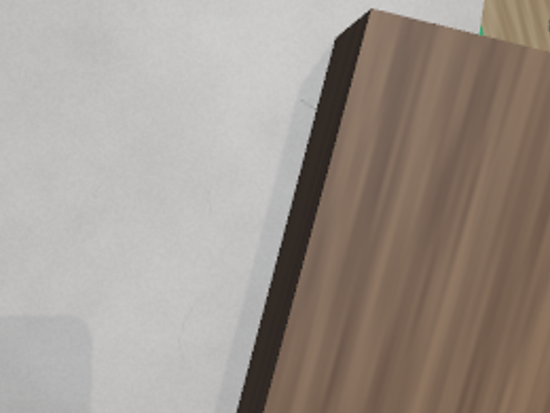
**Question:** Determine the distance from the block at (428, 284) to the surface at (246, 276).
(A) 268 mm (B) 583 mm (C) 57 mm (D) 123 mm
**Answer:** C

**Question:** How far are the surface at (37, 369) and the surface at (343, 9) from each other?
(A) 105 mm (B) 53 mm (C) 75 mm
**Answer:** A

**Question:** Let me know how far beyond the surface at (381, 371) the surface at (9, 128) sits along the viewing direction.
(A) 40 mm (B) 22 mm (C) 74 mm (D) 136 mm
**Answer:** A

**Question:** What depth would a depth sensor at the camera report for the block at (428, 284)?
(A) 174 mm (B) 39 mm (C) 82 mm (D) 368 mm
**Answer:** A

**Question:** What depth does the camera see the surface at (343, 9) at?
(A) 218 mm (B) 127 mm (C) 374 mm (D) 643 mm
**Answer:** A

